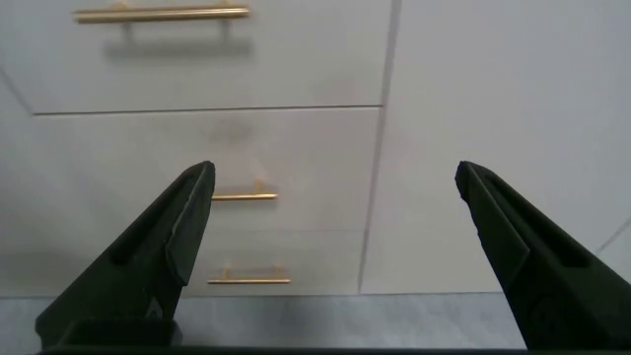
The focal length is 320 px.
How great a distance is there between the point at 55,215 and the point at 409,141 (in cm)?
55.4

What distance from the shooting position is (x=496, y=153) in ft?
1.466

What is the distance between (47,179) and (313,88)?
1.302ft

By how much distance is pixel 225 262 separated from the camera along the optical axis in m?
0.622

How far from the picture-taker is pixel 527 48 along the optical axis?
0.343m

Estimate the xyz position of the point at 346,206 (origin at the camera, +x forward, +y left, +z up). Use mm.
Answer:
(514, -52, -51)

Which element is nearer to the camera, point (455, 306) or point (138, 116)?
point (138, 116)

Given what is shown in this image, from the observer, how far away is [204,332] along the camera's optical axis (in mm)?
721

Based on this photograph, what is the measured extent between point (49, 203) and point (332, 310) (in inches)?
22.58

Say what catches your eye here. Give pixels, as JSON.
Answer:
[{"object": "lowest", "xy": [248, 280]}]

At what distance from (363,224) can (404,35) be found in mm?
315

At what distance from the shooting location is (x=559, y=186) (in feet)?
1.627

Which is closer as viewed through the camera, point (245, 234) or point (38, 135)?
point (38, 135)

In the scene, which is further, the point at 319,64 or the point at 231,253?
the point at 231,253

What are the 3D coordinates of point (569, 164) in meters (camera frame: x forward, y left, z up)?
(0.466, -0.369, 0.014)

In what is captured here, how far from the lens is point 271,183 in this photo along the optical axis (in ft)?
1.542

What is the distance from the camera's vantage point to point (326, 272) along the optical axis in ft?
2.140

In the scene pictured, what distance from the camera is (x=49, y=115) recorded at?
381mm
